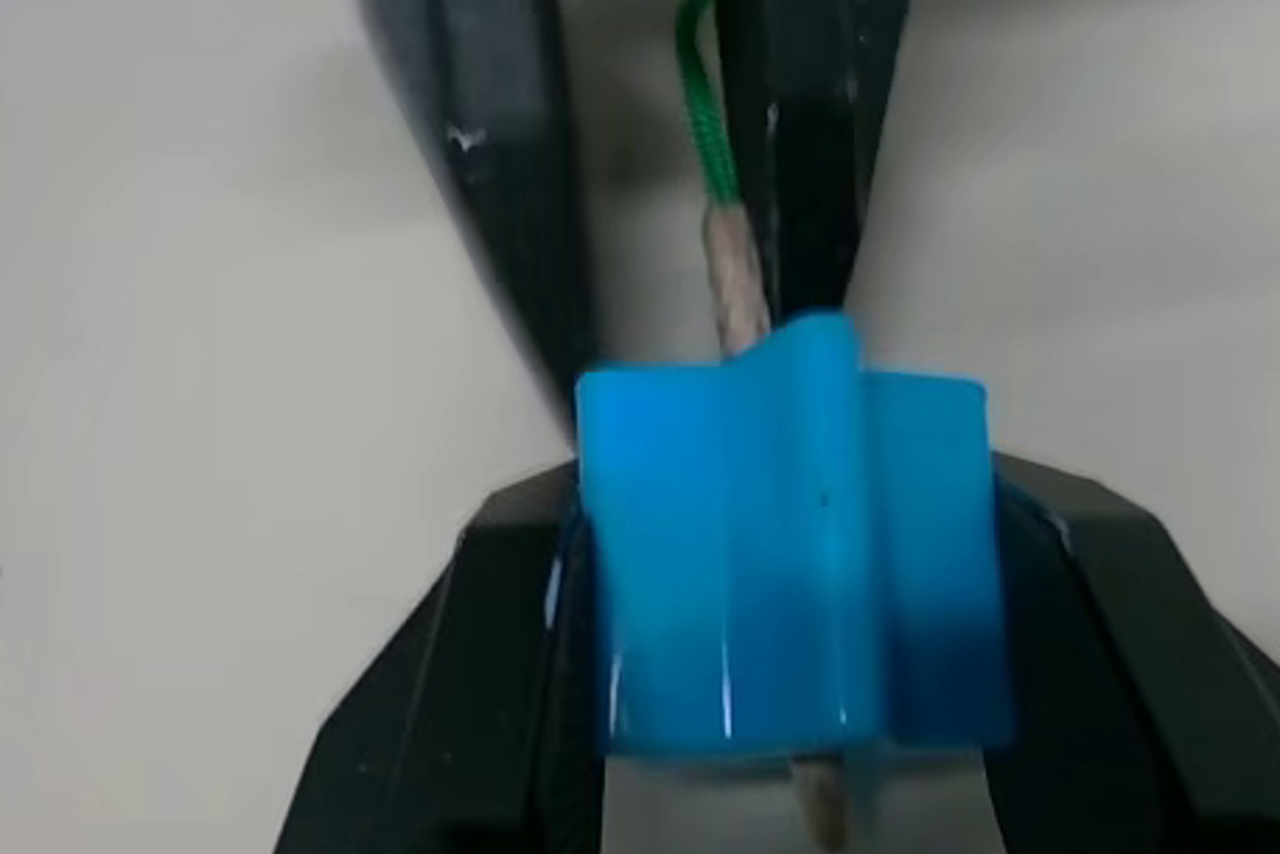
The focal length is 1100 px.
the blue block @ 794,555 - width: 30 mm
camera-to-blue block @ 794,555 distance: 77 mm
